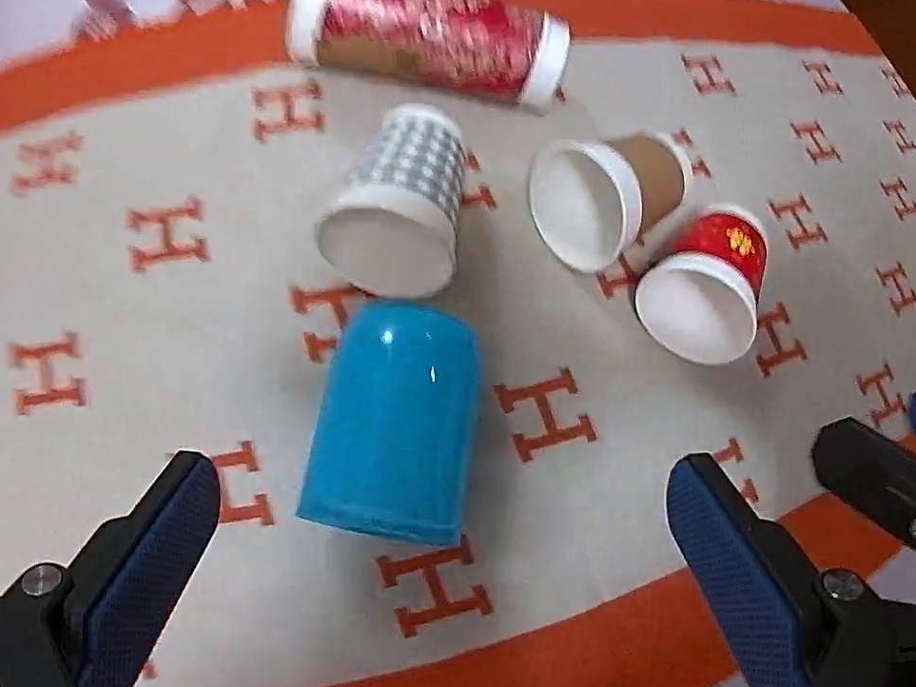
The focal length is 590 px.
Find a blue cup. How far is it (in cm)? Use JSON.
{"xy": [389, 428], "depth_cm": 24.1}
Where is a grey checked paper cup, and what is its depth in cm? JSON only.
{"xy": [399, 200], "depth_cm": 27.1}
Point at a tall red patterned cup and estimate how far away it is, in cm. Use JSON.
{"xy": [429, 27], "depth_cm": 33.3}
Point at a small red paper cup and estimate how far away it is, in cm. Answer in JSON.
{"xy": [708, 285], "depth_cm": 29.6}
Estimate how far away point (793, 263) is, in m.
0.380
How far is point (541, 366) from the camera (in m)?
0.323
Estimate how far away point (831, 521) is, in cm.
30.4
